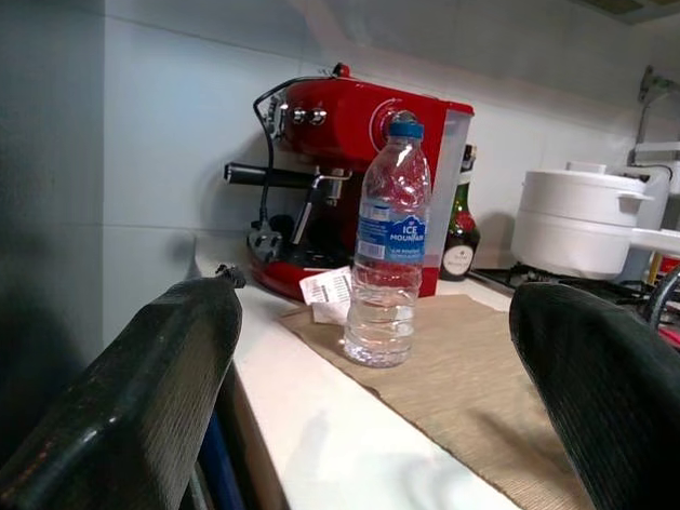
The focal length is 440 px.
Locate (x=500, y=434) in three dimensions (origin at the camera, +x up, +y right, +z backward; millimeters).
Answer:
(-129, 114, -311)

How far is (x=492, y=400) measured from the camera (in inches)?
14.14

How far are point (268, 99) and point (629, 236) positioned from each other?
63.4 cm

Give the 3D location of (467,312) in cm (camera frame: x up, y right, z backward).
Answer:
(-7.9, 17.4, -59.5)

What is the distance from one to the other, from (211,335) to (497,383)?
0.368 meters

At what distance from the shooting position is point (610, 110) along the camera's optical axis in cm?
101.8

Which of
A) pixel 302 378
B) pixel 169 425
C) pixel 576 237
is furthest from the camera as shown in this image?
pixel 576 237

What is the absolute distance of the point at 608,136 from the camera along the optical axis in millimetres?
1035

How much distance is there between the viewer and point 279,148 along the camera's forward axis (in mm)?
610

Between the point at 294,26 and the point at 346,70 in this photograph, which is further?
the point at 294,26

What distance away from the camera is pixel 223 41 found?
0.660 metres

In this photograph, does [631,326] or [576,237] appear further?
[576,237]

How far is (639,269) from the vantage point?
2.882 ft

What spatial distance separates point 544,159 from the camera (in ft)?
3.184

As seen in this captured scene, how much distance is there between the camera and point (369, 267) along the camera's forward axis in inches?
15.00

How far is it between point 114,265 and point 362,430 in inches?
20.66

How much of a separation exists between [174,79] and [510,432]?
0.630m

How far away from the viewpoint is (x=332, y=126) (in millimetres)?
515

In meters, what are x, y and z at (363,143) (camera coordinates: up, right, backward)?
(0.136, 0.029, -0.533)

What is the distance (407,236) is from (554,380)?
0.946ft

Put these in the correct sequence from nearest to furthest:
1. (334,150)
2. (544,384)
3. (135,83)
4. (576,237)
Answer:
(544,384), (334,150), (135,83), (576,237)

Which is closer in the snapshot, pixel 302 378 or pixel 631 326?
pixel 631 326

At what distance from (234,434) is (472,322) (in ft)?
1.094
